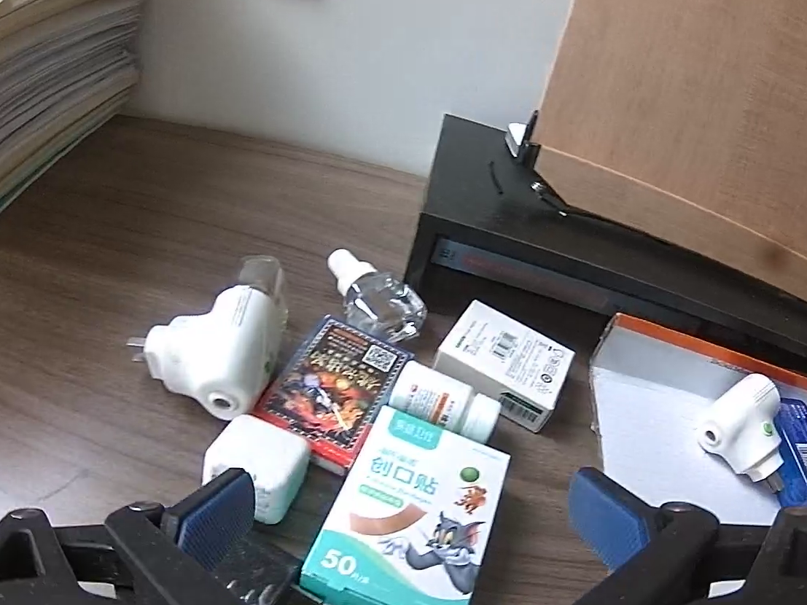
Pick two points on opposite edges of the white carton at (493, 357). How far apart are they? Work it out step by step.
Actual size ≈ 7.5 cm
Endpoints: (449, 333), (558, 394)
Size in the image = sqrt((558 - 449)^2 + (394 - 333)^2) = 125 px
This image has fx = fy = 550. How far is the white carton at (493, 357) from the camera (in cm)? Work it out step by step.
Distance = focal length * actual size / size in the image = 550 * 7.5 / 125 = 33.0 cm
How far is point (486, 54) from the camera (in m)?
0.441
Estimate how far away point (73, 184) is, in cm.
39.2
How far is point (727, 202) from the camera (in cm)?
36.2
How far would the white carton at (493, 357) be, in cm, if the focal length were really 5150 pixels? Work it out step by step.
Distance = focal length * actual size / size in the image = 5150 * 7.5 / 125 = 309.0 cm
